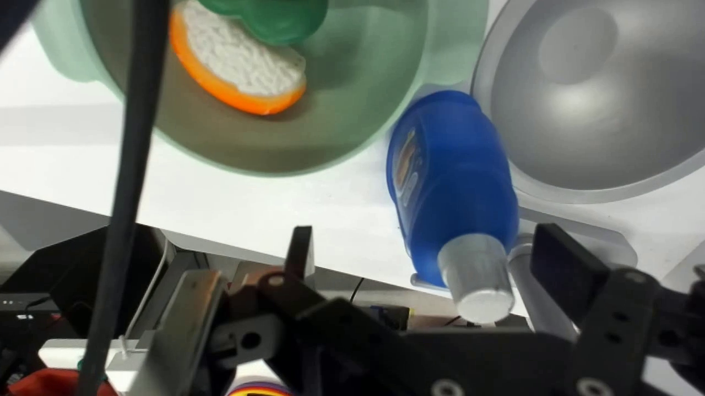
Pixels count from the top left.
Distance of the point at x=353, y=43 from the lens? No need to be exact. Answer: Approx. 183 mm.
Say the depth of the point at x=183, y=310. No need to be exact. Answer: Approx. 100 mm.
Distance, the point at x=546, y=136 to the point at x=178, y=314? No need to be exact. Answer: Approx. 226 mm.
